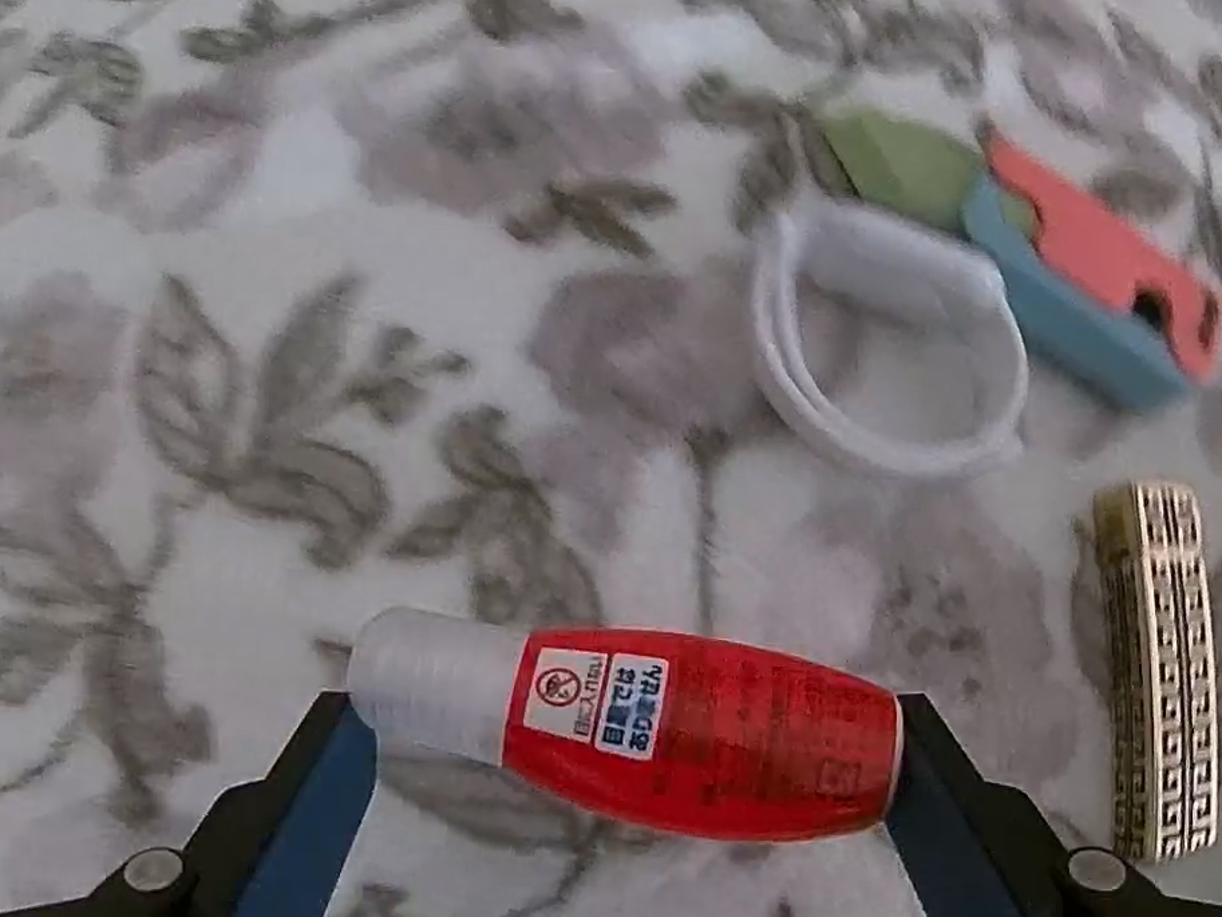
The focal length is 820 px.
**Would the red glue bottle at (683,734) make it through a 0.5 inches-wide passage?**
Nope

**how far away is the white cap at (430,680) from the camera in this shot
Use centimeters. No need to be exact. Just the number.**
10

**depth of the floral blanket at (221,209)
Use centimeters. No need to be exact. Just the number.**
17

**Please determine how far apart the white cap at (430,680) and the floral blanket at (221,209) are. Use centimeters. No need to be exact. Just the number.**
13

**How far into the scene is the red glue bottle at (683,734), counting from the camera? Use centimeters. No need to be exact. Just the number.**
10

